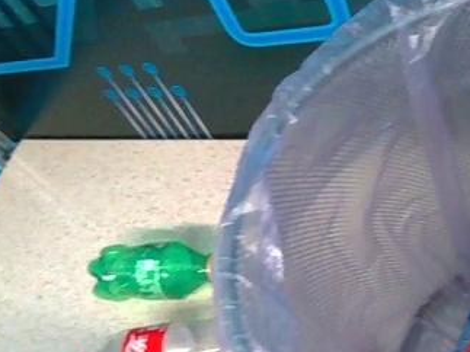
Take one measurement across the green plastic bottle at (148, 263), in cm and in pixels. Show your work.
Actual span ~ 5.7 cm
Edge pixels: (148, 244), (149, 299)
Apparent span = sqrt((149 - 148)**2 + (299 - 244)**2) = 55 px
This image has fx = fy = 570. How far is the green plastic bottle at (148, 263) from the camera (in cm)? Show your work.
Distance from the camera = focal length * actual span / apparent span = 570 * 5.7 / 55 = 59.1 cm
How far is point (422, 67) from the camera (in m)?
0.319
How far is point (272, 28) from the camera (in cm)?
55.5
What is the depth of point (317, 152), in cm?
32.0
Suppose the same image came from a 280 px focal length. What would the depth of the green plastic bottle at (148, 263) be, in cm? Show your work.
Distance from the camera = focal length * actual span / apparent span = 280 * 5.7 / 55 = 29.0 cm
